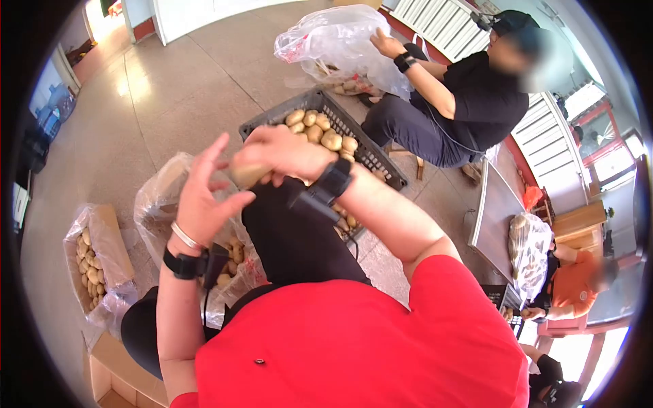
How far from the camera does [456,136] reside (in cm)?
63.7

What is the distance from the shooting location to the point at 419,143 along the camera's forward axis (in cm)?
64.2

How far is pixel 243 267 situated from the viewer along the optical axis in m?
0.538

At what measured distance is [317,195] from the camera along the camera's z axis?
0.893ft

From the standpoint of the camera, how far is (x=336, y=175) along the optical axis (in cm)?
25.0

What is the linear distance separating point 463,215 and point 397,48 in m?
0.998

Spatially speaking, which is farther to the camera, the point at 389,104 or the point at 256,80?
the point at 256,80

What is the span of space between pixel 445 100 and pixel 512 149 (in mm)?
1675

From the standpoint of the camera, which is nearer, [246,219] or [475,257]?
[246,219]

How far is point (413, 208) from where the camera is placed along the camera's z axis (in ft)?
0.927

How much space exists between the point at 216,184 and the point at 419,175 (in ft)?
3.183

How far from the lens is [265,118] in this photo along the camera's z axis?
1.965 feet

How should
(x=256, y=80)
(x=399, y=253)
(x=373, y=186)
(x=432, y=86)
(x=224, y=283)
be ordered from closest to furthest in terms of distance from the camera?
(x=373, y=186) < (x=399, y=253) < (x=432, y=86) < (x=224, y=283) < (x=256, y=80)

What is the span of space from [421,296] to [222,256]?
0.278 metres

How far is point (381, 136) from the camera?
2.043ft

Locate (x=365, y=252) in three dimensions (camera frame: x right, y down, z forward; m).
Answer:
(0.147, 0.187, 0.865)

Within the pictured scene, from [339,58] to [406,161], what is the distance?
2.071 feet

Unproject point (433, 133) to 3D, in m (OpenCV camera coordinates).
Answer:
(0.357, -0.262, 0.639)

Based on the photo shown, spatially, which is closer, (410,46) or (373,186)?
(373,186)

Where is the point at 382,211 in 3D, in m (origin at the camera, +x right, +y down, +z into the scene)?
(0.067, 0.004, 0.272)

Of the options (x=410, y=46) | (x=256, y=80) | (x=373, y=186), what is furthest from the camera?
(x=256, y=80)

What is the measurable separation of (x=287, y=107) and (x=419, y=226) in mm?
575

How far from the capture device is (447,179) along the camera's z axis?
1071 mm
